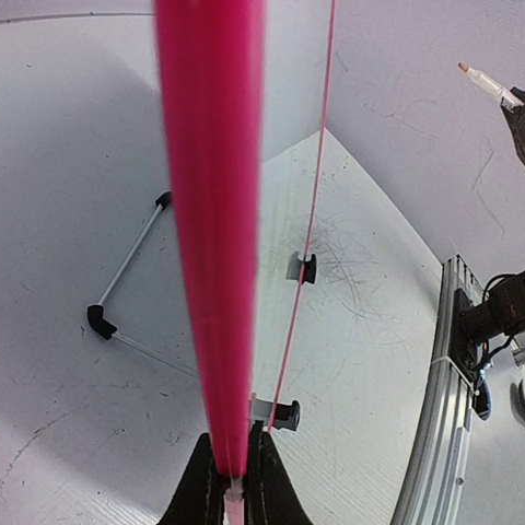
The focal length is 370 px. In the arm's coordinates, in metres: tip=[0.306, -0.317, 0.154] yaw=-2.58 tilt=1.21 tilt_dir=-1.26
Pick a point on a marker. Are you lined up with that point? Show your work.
Marker: pixel (501, 93)
Spot straight below the gripper: (104, 473)
Error right in the image: about 0.116 m
Error up in the image: about 0.167 m
Image right, in the arm's axes = (cos(yaw), sin(yaw)) = (cos(-2.58), sin(-2.58)) = (-0.846, -0.533)
Image up, in the arm's axes = (-sin(yaw), cos(yaw)) = (0.533, -0.846)
Move = error right * image right + error up * image up = 0.116 * (-0.846, -0.533) + 0.167 * (0.533, -0.846) = (-0.009, -0.203) m
Goal = tip + move = (0.306, -0.317) + (-0.009, -0.203) = (0.297, -0.520) m
Length of the move = sqrt((-0.009)^2 + (-0.203)^2) = 0.203 m
Lined up (within 0.02 m)? 0.203 >= 0.02, so no
